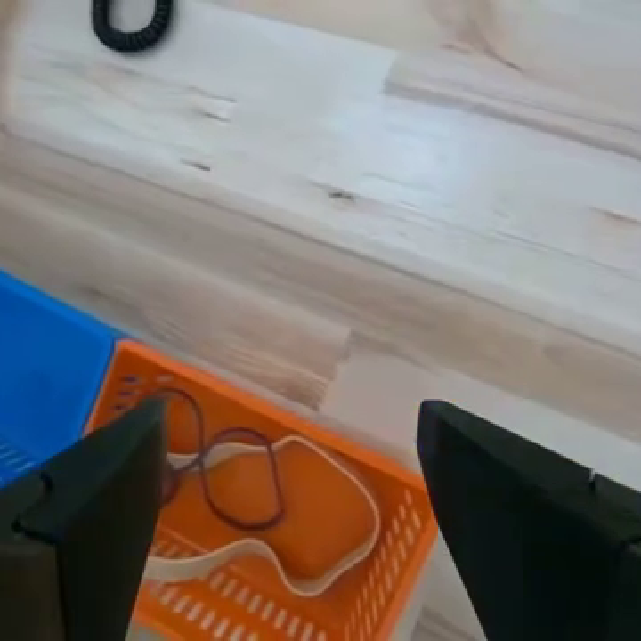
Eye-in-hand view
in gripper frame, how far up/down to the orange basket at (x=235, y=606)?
Move 6.6 inches down.
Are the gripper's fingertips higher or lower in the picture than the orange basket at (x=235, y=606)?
In the picture, the gripper's fingertips appear higher than the orange basket at (x=235, y=606).
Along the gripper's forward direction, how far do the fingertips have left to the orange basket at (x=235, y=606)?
4.5 inches ahead.
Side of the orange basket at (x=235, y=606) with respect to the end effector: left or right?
Left, judging by the image.
